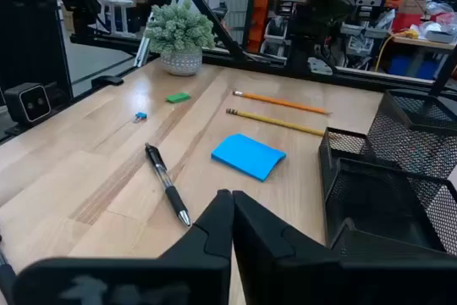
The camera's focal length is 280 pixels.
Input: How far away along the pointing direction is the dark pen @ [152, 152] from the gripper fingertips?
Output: 22.8 centimetres.
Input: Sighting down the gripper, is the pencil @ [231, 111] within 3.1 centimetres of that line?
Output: No.
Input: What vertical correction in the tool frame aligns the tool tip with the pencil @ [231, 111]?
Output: 4.2 centimetres down.
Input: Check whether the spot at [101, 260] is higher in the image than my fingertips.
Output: No.
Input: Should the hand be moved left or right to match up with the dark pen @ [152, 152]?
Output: Left.
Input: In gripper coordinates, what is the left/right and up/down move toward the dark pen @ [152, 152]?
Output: 7.5 centimetres to the left; 6.3 centimetres down.
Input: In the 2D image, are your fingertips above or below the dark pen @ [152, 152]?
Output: Below.
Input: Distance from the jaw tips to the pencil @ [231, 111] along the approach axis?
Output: 37.9 centimetres.
